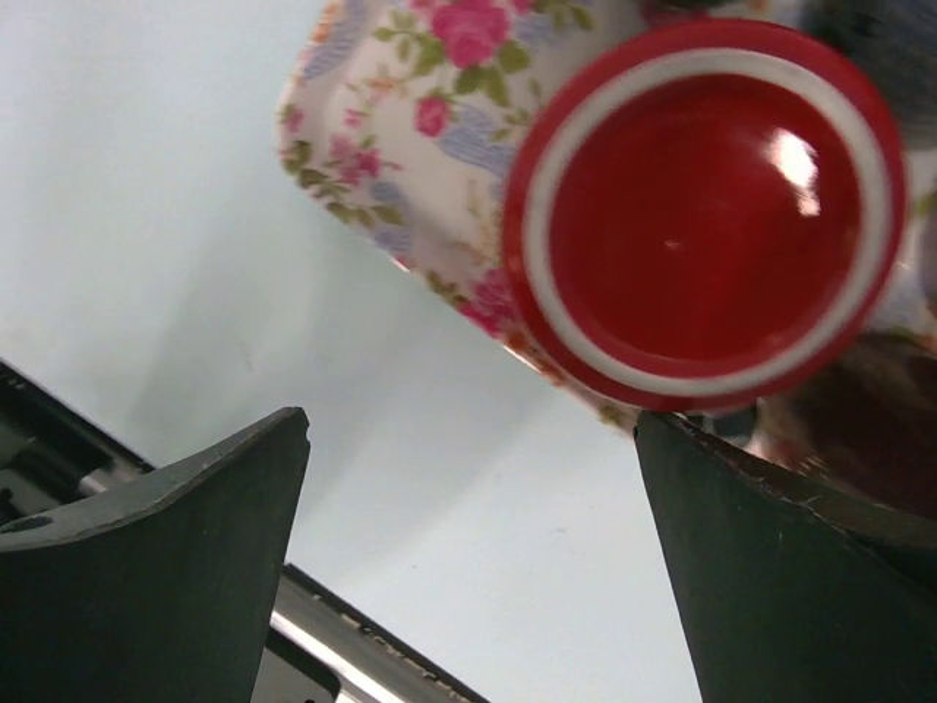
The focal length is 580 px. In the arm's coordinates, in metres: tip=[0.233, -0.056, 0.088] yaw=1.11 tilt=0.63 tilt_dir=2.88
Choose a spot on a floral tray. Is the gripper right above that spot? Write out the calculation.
Floral tray: pixel (412, 101)
Going straight down, the gripper lands at: (500, 345)
Offset right in the picture ~ -0.030 m
Offset up in the picture ~ 0.088 m
Picture right, in the arm's axes = (cos(yaw), sin(yaw)) = (cos(1.11), sin(1.11)) = (0.445, 0.896)
Picture up, in the arm's axes = (-sin(yaw), cos(yaw)) = (-0.896, 0.445)
Move = offset right * picture right + offset up * picture up = -0.030 * (0.445, 0.896) + 0.088 * (-0.896, 0.445) = (-0.092, 0.012) m
Goal = tip + move = (0.233, -0.056) + (-0.092, 0.012) = (0.141, -0.044) m
Length of the move = sqrt((-0.092)**2 + 0.012**2) = 0.093 m
Lined up (within 0.02 m)? 0.093 >= 0.02, so no
